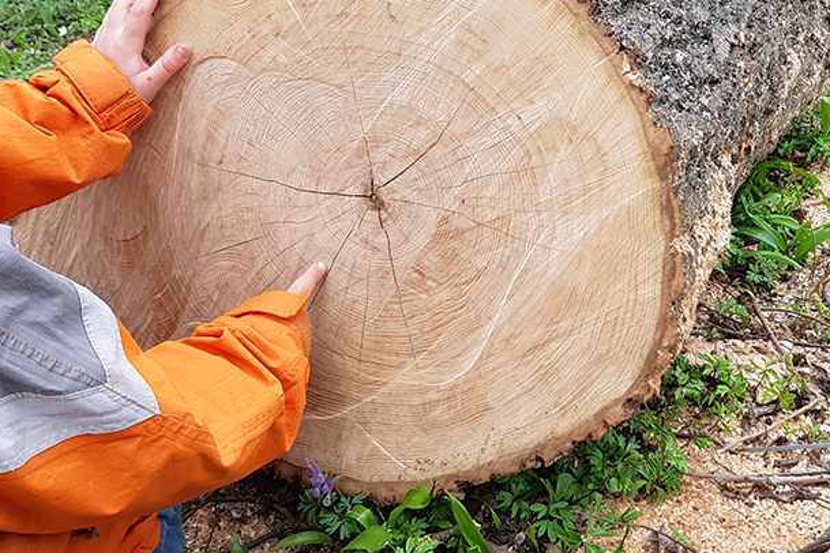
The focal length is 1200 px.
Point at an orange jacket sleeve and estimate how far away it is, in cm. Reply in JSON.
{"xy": [172, 446], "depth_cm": 82.4}
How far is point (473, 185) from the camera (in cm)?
99.3
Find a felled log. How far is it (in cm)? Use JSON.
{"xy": [470, 138], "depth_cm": 99.1}
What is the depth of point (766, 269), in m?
1.484
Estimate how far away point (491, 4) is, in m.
0.986
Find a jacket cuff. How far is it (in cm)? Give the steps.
Pixel: (104, 89)
Opposite edges: (66, 46), (139, 125)
Size in the image = √((139 − 66)² + (125 − 46)²) = 108 px
True size ≈ 9.1 cm
Depth = focal length × true size ÷ size in the image = 1200 × 9.1 ÷ 108 = 101.1 cm
